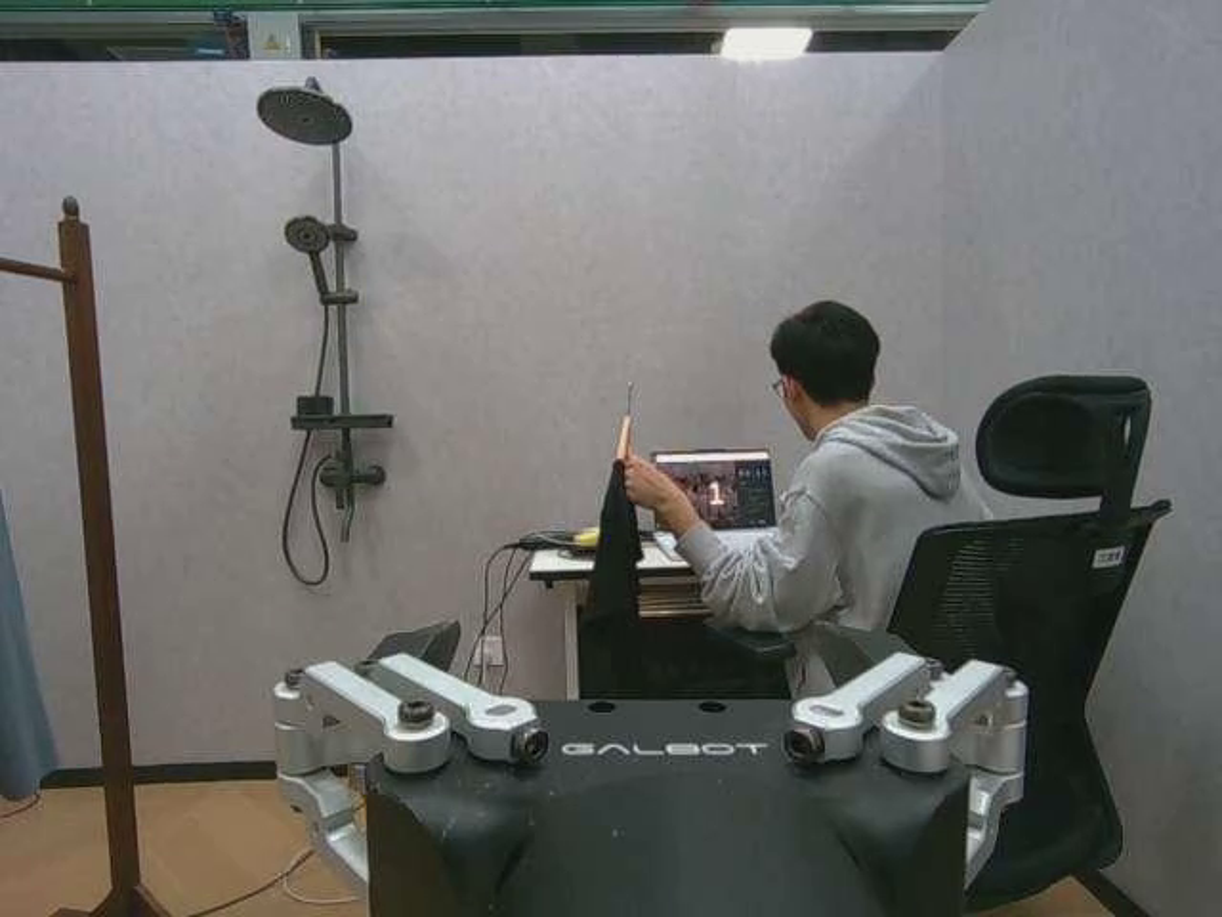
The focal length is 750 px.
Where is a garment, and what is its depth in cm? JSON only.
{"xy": [881, 478], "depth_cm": 123.6}
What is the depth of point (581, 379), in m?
2.27
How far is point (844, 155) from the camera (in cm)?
224.0
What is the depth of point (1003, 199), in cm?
193.9
